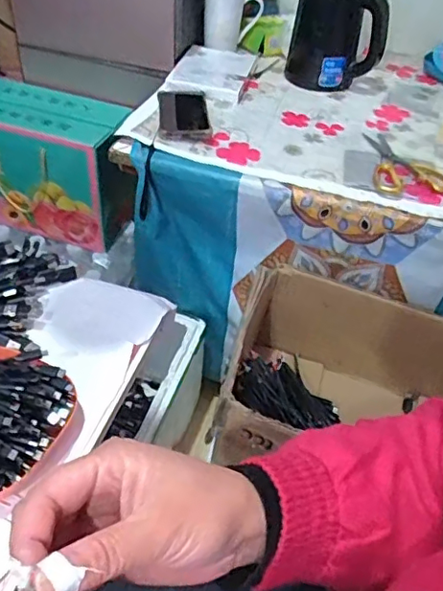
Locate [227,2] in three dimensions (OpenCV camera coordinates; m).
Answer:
(0.012, -0.556, 1.070)

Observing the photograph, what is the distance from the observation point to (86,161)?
3.243 ft

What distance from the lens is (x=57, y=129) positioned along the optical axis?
0.985 metres

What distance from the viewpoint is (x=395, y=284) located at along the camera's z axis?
0.827m

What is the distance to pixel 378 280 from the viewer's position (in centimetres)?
83.1

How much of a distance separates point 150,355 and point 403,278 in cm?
51.9

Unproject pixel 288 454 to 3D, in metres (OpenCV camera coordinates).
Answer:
(0.041, 0.097, 0.342)

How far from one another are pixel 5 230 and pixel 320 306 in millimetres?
659

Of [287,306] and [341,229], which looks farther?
[287,306]

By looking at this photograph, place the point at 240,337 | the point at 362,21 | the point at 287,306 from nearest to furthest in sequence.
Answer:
the point at 240,337, the point at 287,306, the point at 362,21

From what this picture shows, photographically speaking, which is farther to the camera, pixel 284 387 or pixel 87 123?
pixel 87 123

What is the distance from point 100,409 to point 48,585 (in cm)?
28.7

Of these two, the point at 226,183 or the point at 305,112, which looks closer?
the point at 226,183

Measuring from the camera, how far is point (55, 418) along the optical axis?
1.546ft

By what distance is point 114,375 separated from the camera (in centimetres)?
54.5

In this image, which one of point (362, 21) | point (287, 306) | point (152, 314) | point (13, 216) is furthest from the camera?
point (13, 216)

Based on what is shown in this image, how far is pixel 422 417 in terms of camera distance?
0.408 m

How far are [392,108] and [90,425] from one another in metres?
0.789

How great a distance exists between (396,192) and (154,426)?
1.710 feet

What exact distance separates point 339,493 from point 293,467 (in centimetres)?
3.1

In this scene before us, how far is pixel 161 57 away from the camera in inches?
40.61

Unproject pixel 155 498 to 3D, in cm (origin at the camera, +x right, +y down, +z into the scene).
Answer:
(-3.2, 9.8, 27.0)

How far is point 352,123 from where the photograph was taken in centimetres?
94.8
